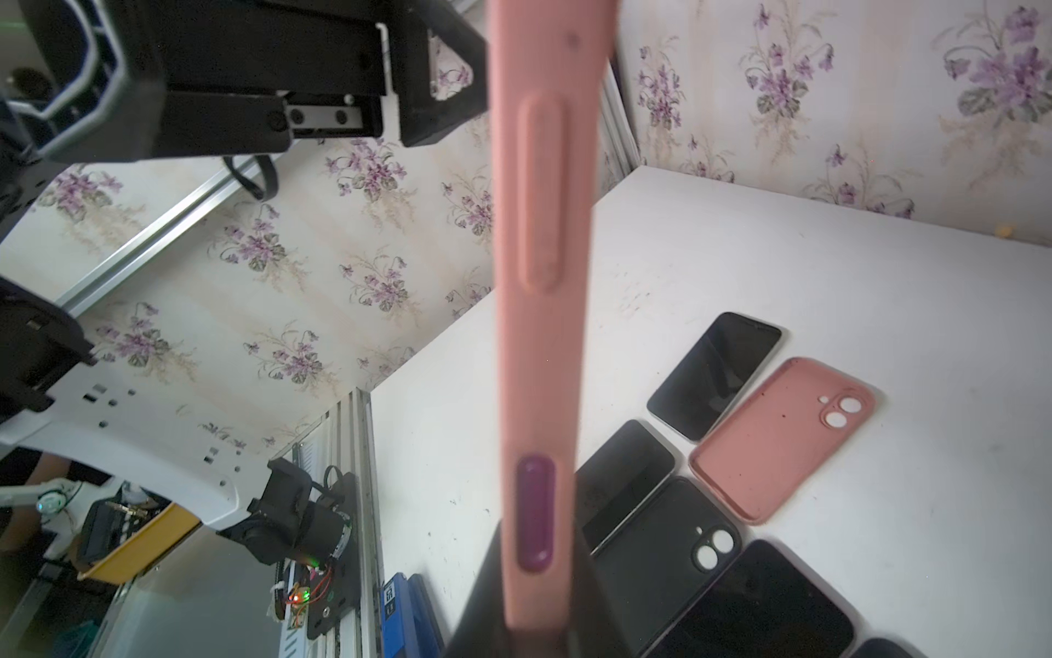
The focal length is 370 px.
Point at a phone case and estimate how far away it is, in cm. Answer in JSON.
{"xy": [790, 426], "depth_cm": 33.2}
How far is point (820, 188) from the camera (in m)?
0.49
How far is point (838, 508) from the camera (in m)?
0.28
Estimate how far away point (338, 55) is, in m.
0.17
